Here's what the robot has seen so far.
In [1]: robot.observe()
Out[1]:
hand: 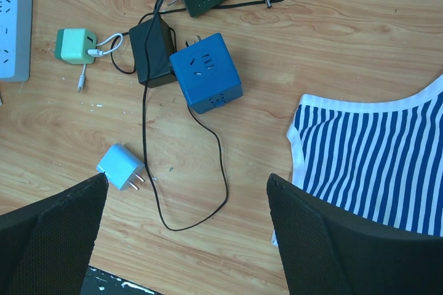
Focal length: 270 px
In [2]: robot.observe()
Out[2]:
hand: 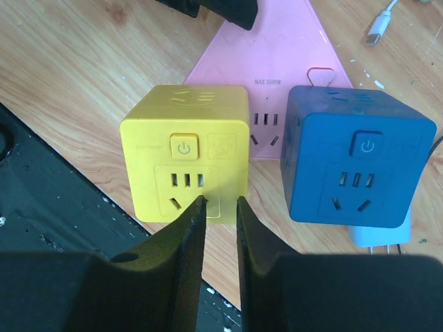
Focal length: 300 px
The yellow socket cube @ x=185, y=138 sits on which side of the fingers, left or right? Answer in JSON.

{"estimate": "left"}

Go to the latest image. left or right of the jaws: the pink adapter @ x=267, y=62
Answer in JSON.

{"estimate": "right"}

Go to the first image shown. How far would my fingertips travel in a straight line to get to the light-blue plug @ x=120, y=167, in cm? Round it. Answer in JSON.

{"estimate_cm": 19}

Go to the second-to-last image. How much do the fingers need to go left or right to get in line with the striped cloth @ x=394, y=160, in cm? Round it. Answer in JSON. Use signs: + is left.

{"left_cm": -21}

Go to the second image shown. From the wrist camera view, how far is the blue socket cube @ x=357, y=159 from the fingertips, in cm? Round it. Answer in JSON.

{"estimate_cm": 7}

